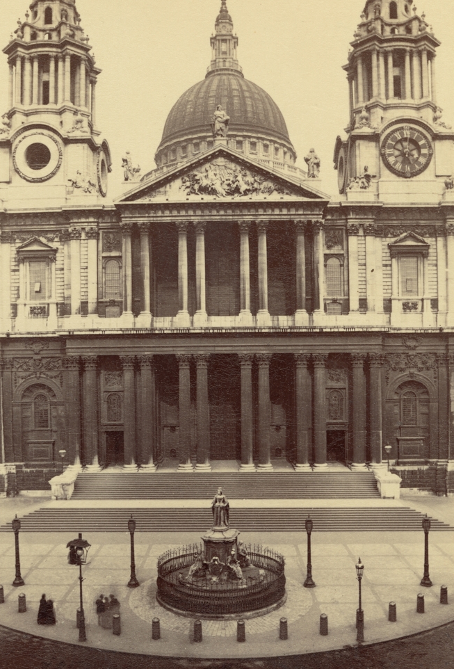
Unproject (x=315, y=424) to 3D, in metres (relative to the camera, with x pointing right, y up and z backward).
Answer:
(5.43, -5.49, -40.19)

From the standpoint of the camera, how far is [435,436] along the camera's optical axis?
42.7 m

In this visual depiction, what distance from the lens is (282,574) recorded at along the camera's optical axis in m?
25.1

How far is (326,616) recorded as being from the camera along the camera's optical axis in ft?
72.0

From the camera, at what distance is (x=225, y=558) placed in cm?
2553

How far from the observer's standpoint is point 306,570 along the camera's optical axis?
1089 inches

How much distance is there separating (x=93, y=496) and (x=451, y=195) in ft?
95.8

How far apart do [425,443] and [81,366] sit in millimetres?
22665

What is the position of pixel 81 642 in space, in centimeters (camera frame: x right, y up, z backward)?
(-475, -1007, -2161)

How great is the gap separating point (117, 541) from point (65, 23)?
34944 mm

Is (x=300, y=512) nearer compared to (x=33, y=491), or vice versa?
(x=300, y=512)

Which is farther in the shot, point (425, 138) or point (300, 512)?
point (425, 138)

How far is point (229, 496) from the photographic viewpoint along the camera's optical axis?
3716 cm

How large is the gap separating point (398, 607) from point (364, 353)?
61.6ft

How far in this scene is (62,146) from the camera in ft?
147

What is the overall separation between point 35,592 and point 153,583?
184 inches

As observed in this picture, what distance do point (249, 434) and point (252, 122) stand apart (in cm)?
3337

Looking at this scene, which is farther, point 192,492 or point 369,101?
point 369,101

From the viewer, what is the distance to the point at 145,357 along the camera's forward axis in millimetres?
40180

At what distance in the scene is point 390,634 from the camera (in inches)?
870

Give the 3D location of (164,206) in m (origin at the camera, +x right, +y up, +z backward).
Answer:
(-3.88, 7.92, -40.24)
